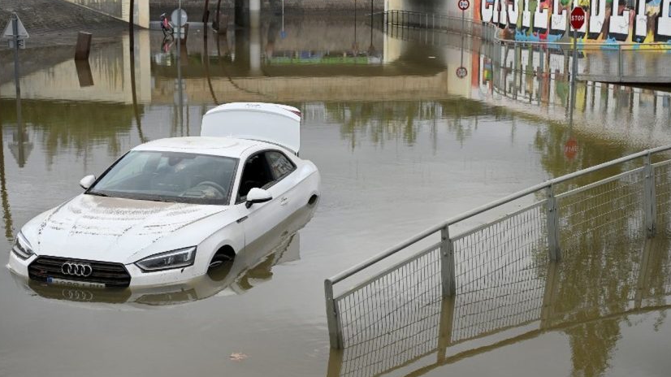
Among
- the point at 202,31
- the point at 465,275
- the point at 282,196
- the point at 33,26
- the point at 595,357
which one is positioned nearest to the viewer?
the point at 595,357

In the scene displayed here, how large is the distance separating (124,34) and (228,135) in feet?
125

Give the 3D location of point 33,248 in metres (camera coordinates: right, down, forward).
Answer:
(-2.96, 0.59, 10.57)

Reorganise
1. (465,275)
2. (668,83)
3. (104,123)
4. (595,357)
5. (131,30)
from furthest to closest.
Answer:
(131,30) > (668,83) > (104,123) > (465,275) > (595,357)

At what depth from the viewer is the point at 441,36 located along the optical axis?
179 feet

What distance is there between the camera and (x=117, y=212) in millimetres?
11132

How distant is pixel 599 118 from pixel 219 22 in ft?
117

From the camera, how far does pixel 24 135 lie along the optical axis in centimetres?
2016

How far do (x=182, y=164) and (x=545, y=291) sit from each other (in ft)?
14.6

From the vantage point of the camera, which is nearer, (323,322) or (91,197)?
(323,322)

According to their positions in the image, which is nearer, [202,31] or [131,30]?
[131,30]

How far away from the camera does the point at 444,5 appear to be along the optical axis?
61909 millimetres

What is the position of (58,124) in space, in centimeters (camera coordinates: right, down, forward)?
(-552, -127, 2145)

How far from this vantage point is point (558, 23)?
149ft

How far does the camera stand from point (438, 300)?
1022cm

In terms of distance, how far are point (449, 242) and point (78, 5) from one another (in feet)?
163

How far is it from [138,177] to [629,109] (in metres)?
15.3

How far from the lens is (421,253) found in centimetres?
938

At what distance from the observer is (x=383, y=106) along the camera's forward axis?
24.9 m

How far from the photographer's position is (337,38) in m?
52.6

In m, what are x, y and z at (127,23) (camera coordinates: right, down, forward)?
(-10.84, -8.59, 56.02)

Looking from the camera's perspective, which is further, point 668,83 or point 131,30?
point 131,30

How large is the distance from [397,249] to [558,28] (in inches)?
1518
